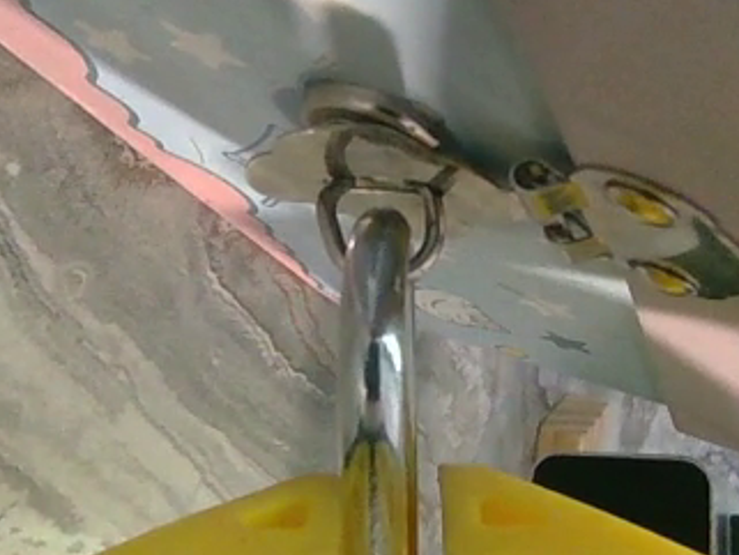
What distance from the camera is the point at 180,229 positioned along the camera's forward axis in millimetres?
118

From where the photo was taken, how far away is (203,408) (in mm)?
134

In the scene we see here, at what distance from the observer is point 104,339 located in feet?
0.367

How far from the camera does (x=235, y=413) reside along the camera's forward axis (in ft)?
0.464

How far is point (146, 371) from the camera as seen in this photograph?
120 millimetres

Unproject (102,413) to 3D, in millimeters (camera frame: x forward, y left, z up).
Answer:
(115, 33, -17)

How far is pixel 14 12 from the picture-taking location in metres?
0.079

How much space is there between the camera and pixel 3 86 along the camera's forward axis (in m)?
0.089

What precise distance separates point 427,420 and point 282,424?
6.2cm

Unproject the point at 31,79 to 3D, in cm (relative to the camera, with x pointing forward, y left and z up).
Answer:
(9.1, 3.5, 2.0)

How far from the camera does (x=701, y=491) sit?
199 millimetres

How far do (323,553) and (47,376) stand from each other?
0.047m

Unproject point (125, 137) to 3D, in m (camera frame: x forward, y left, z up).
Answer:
(0.102, 0.028, 0.016)

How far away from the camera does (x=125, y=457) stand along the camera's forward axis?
0.121m

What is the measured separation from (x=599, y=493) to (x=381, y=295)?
6.07 inches
